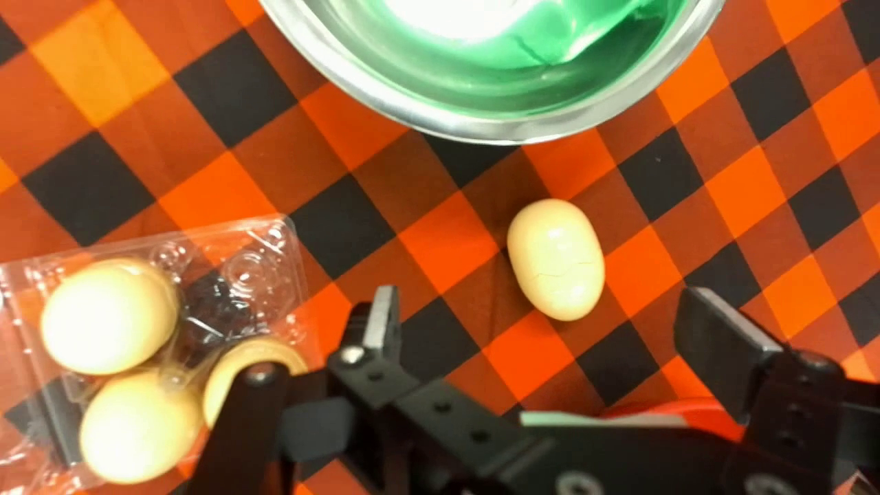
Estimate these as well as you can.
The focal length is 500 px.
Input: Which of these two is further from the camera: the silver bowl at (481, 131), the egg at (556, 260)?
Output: The egg lies farther out.
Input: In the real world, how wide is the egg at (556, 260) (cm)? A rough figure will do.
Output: Just about 4 cm.
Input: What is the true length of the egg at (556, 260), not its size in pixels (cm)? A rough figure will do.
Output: 6 cm or so.
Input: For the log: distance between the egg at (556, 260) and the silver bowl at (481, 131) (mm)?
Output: About 79 mm apart.
